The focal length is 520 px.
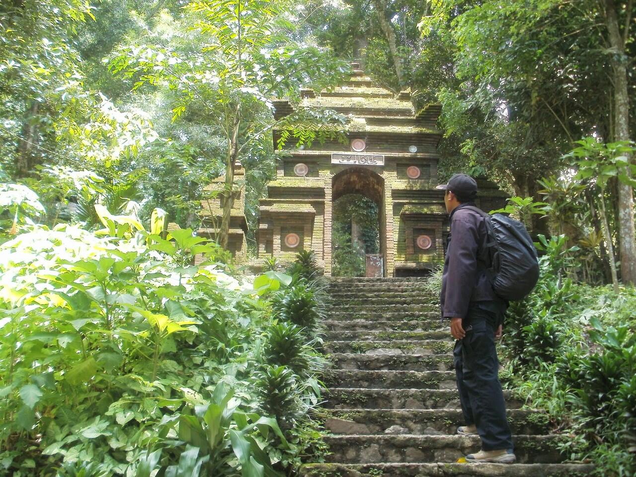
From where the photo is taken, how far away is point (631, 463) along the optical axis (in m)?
2.96

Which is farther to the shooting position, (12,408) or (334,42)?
(334,42)

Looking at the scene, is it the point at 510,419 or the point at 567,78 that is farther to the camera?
the point at 567,78

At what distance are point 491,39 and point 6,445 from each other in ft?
27.8

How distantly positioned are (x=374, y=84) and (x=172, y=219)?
26.6ft

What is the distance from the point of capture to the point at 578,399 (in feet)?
11.9

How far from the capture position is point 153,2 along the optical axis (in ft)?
72.6

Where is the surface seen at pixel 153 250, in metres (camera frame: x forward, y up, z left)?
(3.81, -0.09, 1.20)

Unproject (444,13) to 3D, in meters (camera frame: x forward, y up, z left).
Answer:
(10.15, 4.36, -2.46)

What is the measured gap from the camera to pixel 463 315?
10.1 feet

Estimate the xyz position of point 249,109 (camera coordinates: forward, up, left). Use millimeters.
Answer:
(7738, 1906, 1017)

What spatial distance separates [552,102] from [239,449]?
886 centimetres

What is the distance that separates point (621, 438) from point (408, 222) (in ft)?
26.2

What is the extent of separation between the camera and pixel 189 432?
2.83 metres

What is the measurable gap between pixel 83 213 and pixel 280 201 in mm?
3812

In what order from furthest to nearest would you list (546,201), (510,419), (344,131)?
1. (344,131)
2. (546,201)
3. (510,419)

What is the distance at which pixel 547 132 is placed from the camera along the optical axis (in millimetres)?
9961

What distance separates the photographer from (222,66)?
7293 millimetres

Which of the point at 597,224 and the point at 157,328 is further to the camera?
the point at 597,224

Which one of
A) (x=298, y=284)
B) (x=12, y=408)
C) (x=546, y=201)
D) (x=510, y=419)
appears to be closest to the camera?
(x=12, y=408)

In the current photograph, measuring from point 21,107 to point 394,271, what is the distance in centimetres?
738

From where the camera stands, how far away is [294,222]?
10.8 m

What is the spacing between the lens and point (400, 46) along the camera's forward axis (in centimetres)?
1677
